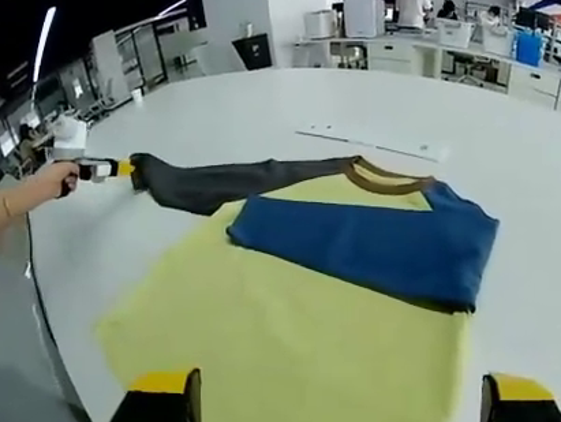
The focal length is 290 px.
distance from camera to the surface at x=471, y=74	323.6 cm
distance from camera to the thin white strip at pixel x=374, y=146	47.6 cm
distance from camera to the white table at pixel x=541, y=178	33.1 cm
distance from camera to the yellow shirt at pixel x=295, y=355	22.0 cm
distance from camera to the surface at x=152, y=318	28.2 cm
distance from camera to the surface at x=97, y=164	44.0 cm
